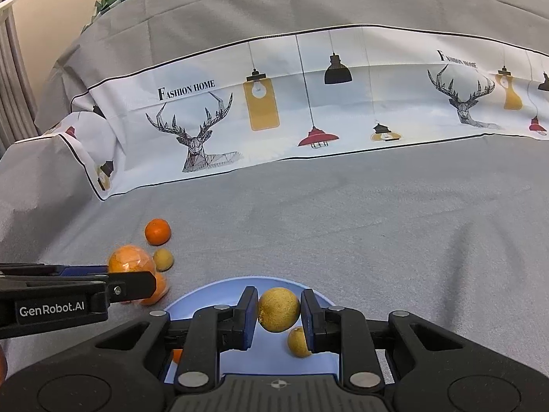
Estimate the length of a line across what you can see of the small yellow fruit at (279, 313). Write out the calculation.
True span ~ 2.2 cm
Opposite edges: (279, 287), (279, 332)
Span in pixels = 332 - 287 = 45 px
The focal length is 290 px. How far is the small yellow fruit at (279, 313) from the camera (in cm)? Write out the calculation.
Distance = focal length * true span / span in pixels = 290 * 2.2 / 45 = 14.2 cm
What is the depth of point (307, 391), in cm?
5.3
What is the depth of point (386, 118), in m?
0.564
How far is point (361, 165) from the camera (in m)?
0.462
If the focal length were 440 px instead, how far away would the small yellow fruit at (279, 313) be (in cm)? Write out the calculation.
Distance = focal length * true span / span in pixels = 440 * 2.2 / 45 = 21.5 cm
